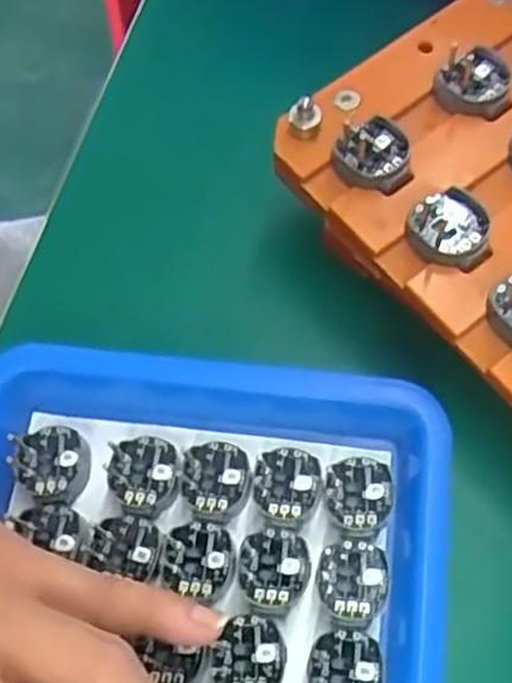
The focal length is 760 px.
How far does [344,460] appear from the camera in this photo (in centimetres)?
27.1

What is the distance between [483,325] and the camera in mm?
247

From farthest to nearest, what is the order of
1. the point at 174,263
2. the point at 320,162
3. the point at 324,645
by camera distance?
the point at 174,263 > the point at 320,162 > the point at 324,645

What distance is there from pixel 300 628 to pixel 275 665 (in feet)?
0.046

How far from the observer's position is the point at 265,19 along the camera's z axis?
0.467 m

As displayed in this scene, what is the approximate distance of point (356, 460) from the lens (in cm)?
26.9

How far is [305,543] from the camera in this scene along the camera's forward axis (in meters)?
0.259

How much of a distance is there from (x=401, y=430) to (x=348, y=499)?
34mm

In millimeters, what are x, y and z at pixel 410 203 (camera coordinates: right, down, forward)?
(53, -47, 260)

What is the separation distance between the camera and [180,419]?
287 millimetres

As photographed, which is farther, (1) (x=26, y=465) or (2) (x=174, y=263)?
(2) (x=174, y=263)

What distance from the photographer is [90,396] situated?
29.1cm

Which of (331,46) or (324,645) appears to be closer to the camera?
(324,645)

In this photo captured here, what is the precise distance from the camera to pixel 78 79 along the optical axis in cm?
154.9

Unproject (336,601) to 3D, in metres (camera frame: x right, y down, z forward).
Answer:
(0.027, 0.087, 0.250)

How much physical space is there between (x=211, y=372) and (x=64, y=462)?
0.209 ft

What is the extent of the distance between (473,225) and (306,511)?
4.48 inches

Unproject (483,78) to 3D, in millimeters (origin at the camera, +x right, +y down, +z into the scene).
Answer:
(85, -98, 281)

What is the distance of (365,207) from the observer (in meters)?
0.264

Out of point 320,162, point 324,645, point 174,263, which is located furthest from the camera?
point 174,263

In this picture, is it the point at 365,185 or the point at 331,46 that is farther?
the point at 331,46

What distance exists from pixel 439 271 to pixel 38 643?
0.167 m

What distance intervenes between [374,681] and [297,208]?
0.402 m
